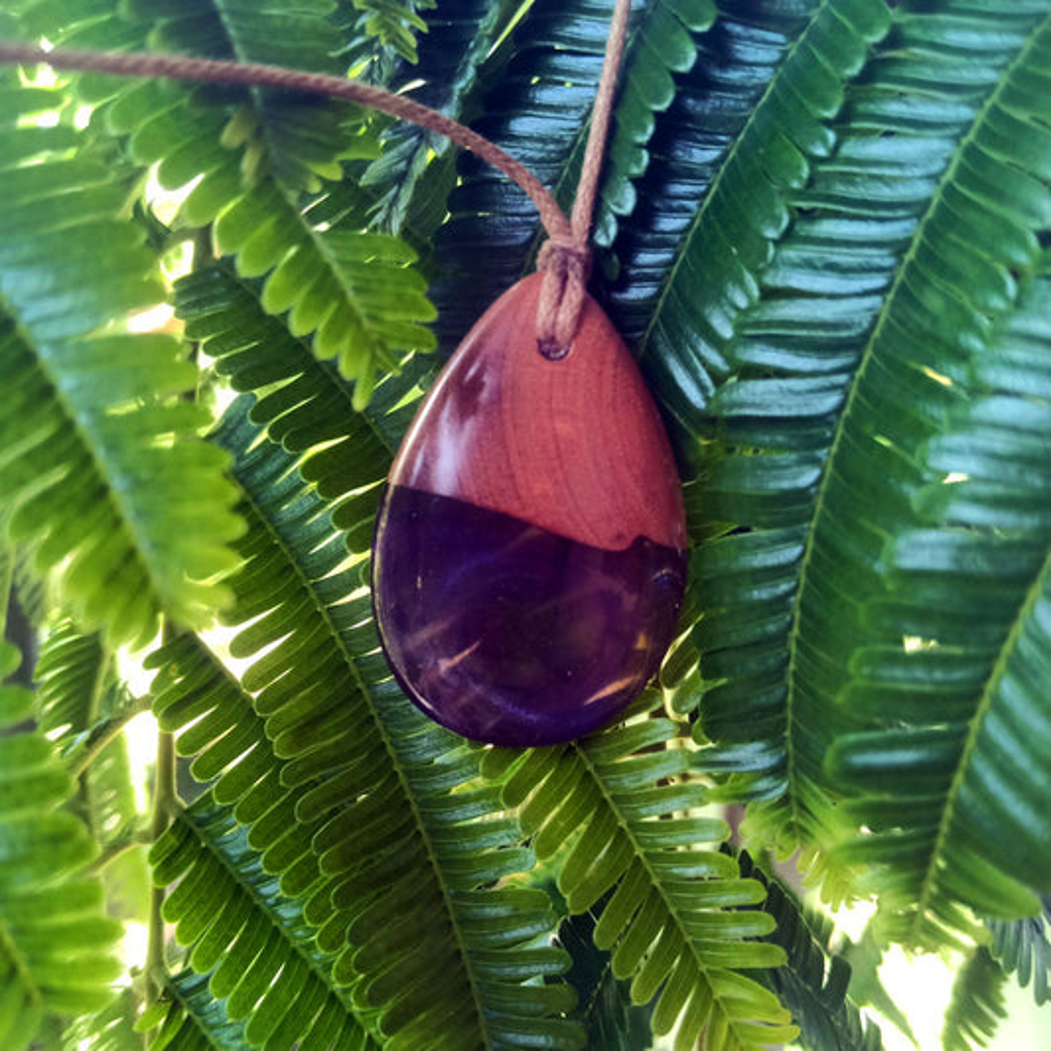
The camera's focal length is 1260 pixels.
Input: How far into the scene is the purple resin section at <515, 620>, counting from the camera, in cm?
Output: approximately 11.9 centimeters
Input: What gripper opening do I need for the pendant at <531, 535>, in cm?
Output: approximately 3.0 centimeters
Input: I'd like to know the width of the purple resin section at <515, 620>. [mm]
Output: approximately 28 millimeters
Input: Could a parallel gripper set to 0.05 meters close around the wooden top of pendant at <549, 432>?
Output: yes
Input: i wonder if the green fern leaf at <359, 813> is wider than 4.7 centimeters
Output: no
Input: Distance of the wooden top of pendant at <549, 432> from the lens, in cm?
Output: approximately 11.9 centimeters
